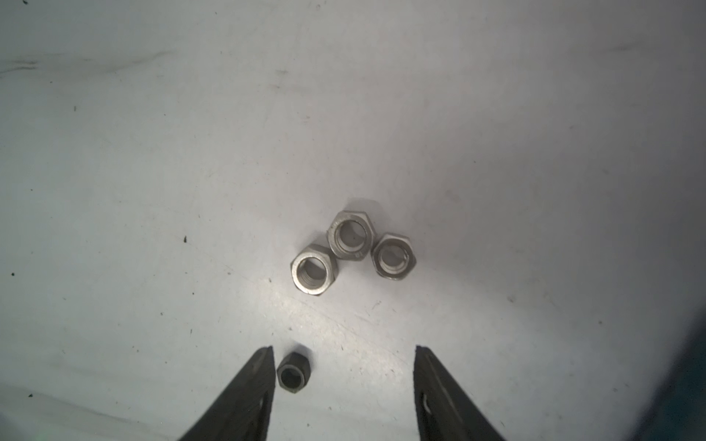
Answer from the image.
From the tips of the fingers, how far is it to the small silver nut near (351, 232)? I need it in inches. About 2.4 in.
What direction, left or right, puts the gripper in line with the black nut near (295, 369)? Should be left.
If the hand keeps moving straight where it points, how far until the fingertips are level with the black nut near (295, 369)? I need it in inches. Approx. 1.3 in.
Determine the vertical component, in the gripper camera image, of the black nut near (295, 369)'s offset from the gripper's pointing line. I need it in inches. 2.1 in down relative to the gripper axis.
